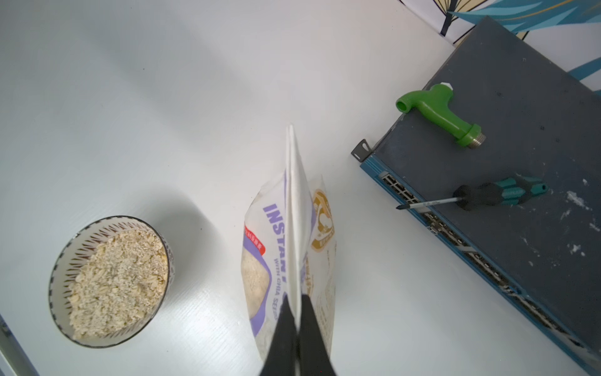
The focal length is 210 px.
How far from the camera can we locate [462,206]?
243 millimetres

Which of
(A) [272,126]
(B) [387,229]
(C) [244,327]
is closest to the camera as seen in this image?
(C) [244,327]

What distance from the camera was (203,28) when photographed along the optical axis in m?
0.345

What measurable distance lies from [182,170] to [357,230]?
0.833 feet

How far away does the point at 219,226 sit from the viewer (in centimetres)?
28.0

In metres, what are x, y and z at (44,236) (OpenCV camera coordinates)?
(-0.319, 0.062, 0.268)

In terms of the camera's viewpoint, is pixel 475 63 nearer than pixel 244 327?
No

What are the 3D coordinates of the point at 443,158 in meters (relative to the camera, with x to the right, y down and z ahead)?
(0.187, -0.031, 0.266)

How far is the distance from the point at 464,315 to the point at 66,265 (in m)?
0.466

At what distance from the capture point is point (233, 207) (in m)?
0.286

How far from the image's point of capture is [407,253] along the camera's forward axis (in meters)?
0.284

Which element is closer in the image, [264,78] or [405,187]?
[405,187]

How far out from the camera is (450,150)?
26.9cm

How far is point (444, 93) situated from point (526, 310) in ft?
0.898

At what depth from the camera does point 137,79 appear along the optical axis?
1.050ft

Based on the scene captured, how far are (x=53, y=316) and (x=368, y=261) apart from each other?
1.113 ft

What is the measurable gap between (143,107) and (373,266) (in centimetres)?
38.8

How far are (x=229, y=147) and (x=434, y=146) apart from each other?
27.4cm

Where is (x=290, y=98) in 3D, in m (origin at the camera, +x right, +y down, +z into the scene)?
(-0.007, -0.123, 0.325)

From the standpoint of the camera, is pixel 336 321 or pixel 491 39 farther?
pixel 491 39

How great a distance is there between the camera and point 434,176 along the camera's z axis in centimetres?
26.1

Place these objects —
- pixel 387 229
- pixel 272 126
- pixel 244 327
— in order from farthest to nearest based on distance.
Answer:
pixel 272 126
pixel 387 229
pixel 244 327

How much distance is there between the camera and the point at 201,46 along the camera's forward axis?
1.107ft
